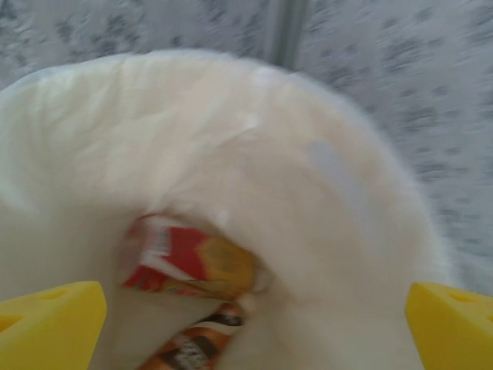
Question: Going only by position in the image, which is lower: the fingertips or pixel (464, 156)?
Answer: the fingertips

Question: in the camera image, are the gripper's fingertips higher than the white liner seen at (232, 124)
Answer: no

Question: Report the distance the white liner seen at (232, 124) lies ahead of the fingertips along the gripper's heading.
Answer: 6.2 inches

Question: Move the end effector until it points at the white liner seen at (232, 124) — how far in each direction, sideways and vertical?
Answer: 0.7 inches left; 0.6 inches up

